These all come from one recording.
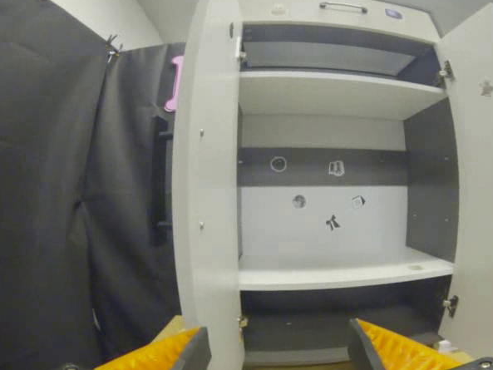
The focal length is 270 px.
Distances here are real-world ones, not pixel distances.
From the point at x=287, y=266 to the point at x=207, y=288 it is 331 mm.
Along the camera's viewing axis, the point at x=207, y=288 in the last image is 254 mm out.
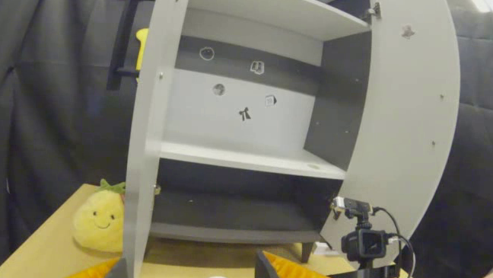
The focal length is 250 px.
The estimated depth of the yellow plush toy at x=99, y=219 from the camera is 461 mm.
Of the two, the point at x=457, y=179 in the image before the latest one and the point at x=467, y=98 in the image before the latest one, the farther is the point at x=457, y=179 in the image before the latest one.
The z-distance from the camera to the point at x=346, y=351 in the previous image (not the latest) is 422 mm.
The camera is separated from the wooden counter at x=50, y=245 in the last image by 403 mm.
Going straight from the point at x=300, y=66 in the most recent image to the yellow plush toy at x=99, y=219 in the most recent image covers 778 mm.
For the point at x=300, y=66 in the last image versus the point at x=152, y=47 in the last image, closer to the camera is the point at x=152, y=47 in the last image.
